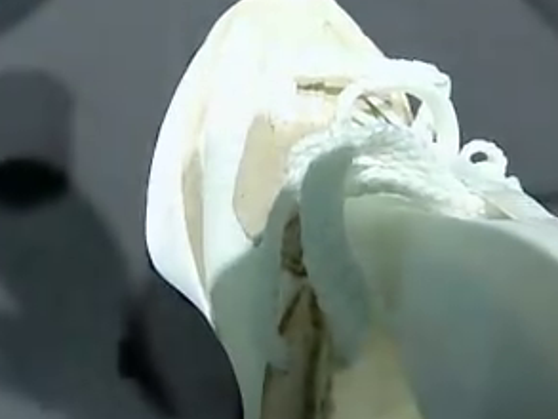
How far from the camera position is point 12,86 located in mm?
213

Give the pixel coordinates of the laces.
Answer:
(408, 155)

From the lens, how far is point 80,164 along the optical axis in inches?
7.89

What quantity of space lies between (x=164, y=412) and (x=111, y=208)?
0.347 feet

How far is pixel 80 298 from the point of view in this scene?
0.185 meters

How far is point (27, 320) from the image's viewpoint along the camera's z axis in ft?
0.597

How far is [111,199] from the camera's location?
19.6 centimetres

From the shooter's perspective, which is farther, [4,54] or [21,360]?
[4,54]

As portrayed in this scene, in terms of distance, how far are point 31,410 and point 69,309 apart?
65mm

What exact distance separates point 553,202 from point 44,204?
0.289 metres

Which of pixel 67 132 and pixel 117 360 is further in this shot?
pixel 67 132

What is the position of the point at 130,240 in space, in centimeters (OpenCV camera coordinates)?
(-7.4, 1.4, 19.1)

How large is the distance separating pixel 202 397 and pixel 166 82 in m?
0.165

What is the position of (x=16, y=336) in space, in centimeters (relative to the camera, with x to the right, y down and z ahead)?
(-14.6, 6.3, 18.0)

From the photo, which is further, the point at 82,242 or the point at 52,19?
the point at 52,19

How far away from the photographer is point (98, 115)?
0.678 ft

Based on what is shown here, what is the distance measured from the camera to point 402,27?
0.221 m

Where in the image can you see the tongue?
(290,397)

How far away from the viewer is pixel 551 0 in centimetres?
23.7
